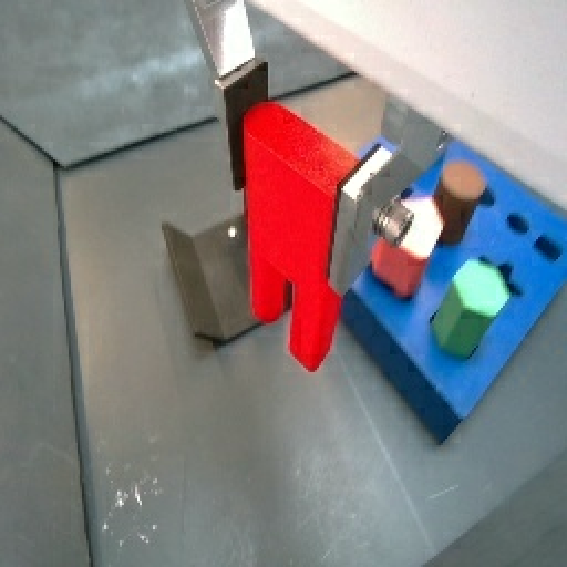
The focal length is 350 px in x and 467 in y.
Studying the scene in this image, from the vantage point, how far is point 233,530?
0.923 ft

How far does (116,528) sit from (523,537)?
317 millimetres

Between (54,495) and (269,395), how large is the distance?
0.19 m

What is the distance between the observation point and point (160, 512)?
288mm

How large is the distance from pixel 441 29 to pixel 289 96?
1.777 ft

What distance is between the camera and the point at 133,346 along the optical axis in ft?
1.18

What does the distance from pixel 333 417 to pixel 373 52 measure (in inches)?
11.19

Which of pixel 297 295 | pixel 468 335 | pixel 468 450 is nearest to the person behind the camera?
pixel 297 295

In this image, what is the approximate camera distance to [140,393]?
33.6 centimetres

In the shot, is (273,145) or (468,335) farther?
(468,335)

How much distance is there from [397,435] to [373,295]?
9.8cm

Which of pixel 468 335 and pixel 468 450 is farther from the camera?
pixel 468 450

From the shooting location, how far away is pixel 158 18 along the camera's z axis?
0.50m

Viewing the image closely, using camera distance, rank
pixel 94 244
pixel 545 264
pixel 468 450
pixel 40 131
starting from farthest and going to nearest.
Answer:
1. pixel 40 131
2. pixel 94 244
3. pixel 545 264
4. pixel 468 450

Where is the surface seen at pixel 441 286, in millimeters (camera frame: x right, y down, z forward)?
(158, 2, 329)

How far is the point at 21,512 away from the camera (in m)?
0.25

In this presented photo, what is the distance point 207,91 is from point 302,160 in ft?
1.51

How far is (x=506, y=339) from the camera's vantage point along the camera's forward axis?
0.30 meters

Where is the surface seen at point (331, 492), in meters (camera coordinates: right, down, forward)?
(0.046, 0.134, 0.294)

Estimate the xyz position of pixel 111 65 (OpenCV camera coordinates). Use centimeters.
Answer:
(-23.6, -23.4, 48.9)

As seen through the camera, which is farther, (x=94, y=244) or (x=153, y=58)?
(x=153, y=58)

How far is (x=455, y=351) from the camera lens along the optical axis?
29.2 centimetres

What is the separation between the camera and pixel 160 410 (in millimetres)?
328
